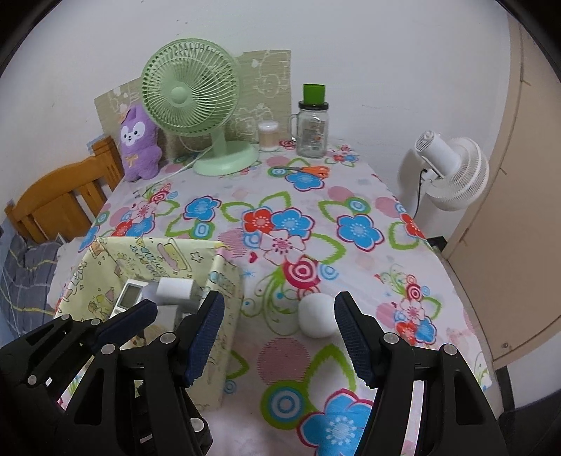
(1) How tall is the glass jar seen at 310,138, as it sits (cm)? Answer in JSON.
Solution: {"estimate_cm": 12.6}
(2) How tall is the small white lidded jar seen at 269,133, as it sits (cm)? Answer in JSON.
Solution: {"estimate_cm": 7.3}
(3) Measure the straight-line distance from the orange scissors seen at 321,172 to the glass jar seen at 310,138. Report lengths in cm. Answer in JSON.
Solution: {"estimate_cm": 9.4}
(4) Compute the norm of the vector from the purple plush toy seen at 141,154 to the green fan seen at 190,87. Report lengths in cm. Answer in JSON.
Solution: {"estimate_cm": 27.3}
